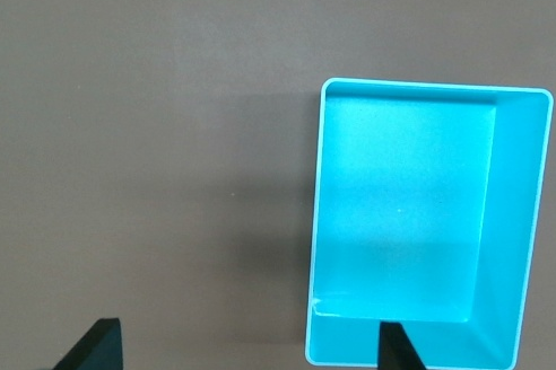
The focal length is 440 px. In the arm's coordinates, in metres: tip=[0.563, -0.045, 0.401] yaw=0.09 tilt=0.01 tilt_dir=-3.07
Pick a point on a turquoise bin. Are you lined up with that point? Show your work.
Turquoise bin: at (429, 175)
Going straight down, the gripper lands at: (275, 185)
Gap right in the image ≈ 0.197 m
Gap up in the image ≈ 0.010 m
Image right, in the arm's axes = (cos(yaw), sin(yaw)) = (cos(0.09), sin(0.09)) = (0.996, 0.090)
Image up, in the arm's axes = (-sin(yaw), cos(yaw)) = (-0.090, 0.996)
Move = gap right * image right + gap up * image up = 0.197 * (0.996, 0.090) + 0.010 * (-0.090, 0.996) = (0.195, 0.028) m
Target = tip + move = (0.563, -0.045) + (0.195, 0.028) = (0.758, -0.017) m
Distance to move = sqrt(0.195^2 + 0.028^2) = 0.197 m
Lined up (within 0.02 m)? 0.197 >= 0.02, so no
